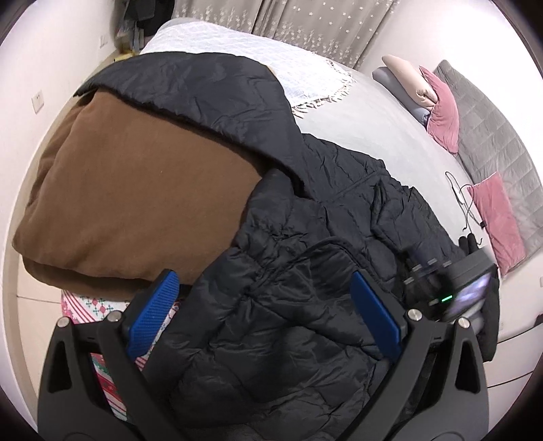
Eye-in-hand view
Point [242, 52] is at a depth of 59.0 centimetres.
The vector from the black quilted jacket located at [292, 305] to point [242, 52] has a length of 79.9 centimetres.
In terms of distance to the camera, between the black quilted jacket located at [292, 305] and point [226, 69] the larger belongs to point [226, 69].
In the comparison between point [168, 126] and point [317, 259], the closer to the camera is point [317, 259].
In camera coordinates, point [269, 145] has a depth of 19.4 centimetres.
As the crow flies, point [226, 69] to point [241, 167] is 16.1 centimetres.
